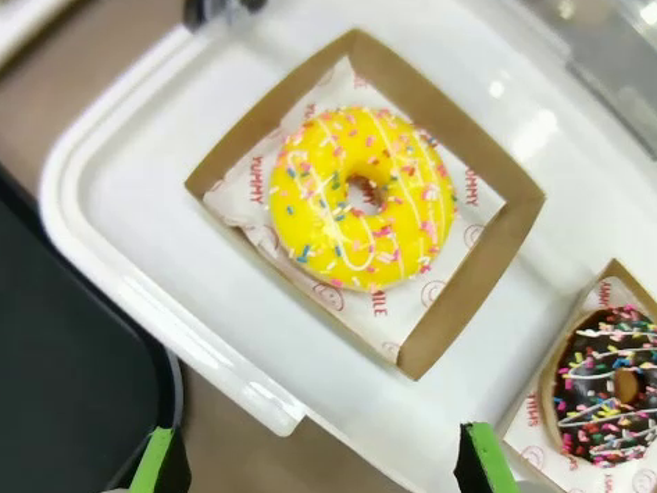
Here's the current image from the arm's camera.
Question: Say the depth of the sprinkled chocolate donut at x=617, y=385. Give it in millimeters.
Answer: 235

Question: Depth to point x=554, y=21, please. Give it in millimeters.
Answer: 294

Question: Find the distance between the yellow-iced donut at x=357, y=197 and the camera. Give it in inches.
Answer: 9.9

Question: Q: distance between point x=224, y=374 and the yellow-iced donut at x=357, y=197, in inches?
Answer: 4.2

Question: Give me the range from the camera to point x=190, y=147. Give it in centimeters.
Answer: 25.6

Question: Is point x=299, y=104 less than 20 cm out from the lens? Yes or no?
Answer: no

